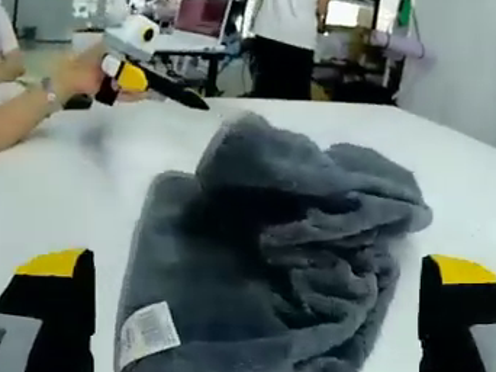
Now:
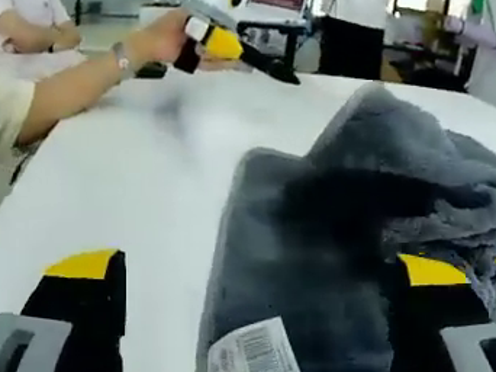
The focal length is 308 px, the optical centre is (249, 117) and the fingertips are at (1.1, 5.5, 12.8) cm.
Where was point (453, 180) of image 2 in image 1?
[323, 190]
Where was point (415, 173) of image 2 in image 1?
[284, 186]
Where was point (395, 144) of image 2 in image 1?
[263, 163]
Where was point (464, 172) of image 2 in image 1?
[337, 181]
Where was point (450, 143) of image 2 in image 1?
[327, 157]
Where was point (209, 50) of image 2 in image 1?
[122, 84]
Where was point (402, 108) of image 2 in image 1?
[268, 131]
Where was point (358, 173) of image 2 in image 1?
[237, 189]
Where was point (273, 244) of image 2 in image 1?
[175, 252]
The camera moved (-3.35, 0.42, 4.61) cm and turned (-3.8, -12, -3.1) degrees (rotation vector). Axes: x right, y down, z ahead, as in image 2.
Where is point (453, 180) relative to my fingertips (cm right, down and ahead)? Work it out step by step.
Match in image 1: (323, 190)
Lens distortion: too large to triangulate
Depth by eye ≈ 16.6 cm
Right of the camera ≈ 13.2 cm
Down from the camera ≈ 4.1 cm
Offset = (right, down, depth) − fingertips = (13.2, 4.1, 16.6) − (1.1, 5.5, 12.8) = (12.1, -1.4, 3.8) cm
Is that point where the fingertips would close? no
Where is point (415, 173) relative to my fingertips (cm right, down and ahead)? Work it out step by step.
Match in image 1: (284, 186)
Lens distortion: too large to triangulate
Depth by eye ≈ 16.9 cm
Right of the camera ≈ 10.2 cm
Down from the camera ≈ 3.5 cm
Offset = (right, down, depth) − fingertips = (10.2, 3.5, 16.9) − (1.1, 5.5, 12.8) = (9.1, -2.0, 4.1) cm
Is that point where the fingertips would close? no
